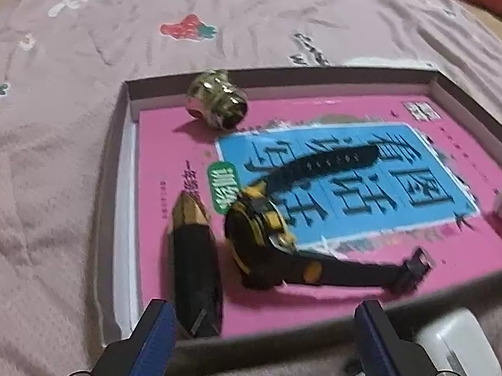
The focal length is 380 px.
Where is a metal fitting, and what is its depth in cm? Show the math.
Pixel: (218, 100)
Edge pixels: (205, 121), (230, 79)
Apparent size = √((230 - 205)² + (121 - 79)²) = 49 px
Actual size ≈ 3.6 cm
Depth = focal length × actual size / apparent size = 380 × 3.6 / 49 = 27.9 cm
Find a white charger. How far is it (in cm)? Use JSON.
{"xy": [462, 344], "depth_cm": 16.2}
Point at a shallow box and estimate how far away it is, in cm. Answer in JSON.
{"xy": [467, 111], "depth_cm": 31.4}
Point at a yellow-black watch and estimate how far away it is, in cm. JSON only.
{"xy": [269, 237], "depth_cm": 16.6}
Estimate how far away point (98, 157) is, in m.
0.250
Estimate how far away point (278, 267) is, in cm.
17.3
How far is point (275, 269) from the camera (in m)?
0.173
